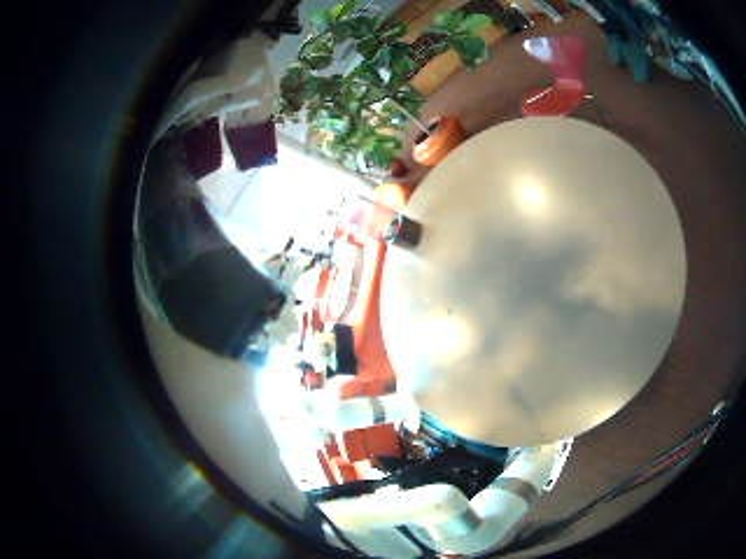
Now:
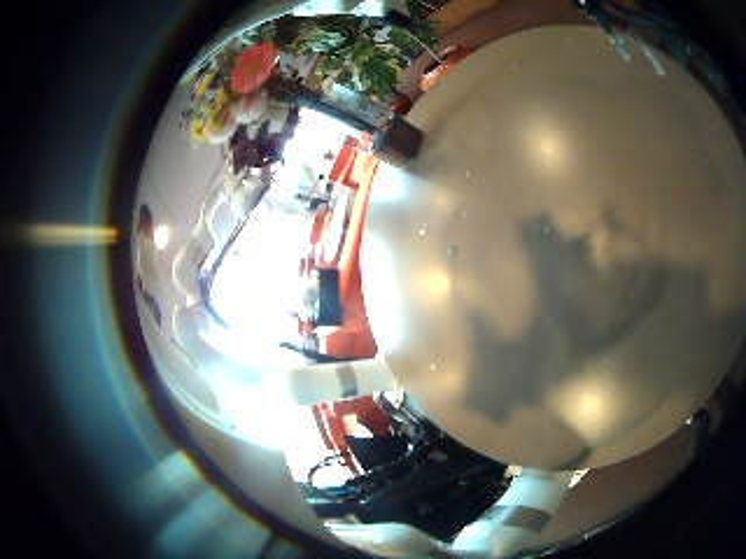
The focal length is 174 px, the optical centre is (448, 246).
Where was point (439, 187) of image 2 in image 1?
[441, 266]
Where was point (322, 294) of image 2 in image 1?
[338, 347]
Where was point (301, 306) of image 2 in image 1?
[318, 357]
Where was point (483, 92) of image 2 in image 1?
[461, 198]
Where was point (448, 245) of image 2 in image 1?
[446, 309]
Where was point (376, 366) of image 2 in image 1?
[400, 397]
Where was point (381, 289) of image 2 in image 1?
[401, 340]
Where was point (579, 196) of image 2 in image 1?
[512, 280]
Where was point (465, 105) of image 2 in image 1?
[450, 208]
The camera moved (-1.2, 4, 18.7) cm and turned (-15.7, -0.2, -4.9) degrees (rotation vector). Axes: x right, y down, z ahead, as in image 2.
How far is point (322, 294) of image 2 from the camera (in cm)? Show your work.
In image 1: (338, 347)
Lens distortion: too large to triangulate
Depth by eye ≈ 86.3 cm
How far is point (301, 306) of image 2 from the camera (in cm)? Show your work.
In image 1: (318, 357)
Lens distortion: too large to triangulate
Depth by eye ≈ 92.6 cm
